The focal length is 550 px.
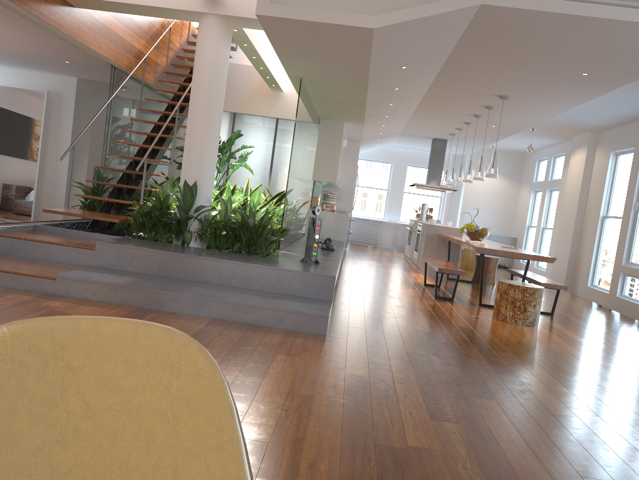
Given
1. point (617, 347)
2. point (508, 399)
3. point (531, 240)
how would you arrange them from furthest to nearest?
point (531, 240) > point (617, 347) > point (508, 399)

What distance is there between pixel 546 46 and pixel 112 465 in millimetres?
4859

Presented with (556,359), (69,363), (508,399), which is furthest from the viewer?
(556,359)

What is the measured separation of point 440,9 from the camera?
3978mm

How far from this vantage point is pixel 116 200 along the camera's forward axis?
19.4 ft

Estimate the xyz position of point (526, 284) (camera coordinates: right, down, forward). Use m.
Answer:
(2.17, 0.47, 5.80)

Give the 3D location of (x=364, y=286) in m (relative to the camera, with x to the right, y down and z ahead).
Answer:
(0.56, 0.58, 6.85)

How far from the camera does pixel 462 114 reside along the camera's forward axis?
8.25m

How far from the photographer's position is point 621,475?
2.36m

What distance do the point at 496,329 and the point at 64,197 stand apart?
686 centimetres

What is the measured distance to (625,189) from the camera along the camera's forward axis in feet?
27.0

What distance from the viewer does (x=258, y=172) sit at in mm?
9660

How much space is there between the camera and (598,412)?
3.18 m

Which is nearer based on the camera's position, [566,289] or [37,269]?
[37,269]

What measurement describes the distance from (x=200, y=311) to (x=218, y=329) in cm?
37

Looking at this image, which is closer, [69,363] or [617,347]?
[69,363]

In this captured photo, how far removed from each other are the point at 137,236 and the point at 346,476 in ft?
13.7

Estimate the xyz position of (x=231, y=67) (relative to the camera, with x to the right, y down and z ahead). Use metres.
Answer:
(-1.51, -2.95, 9.49)

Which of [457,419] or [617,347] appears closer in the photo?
[457,419]

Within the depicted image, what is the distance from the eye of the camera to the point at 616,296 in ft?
25.7

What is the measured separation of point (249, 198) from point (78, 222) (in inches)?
76.0

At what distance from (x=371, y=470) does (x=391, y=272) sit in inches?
264

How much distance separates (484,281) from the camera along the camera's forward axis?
29.0ft
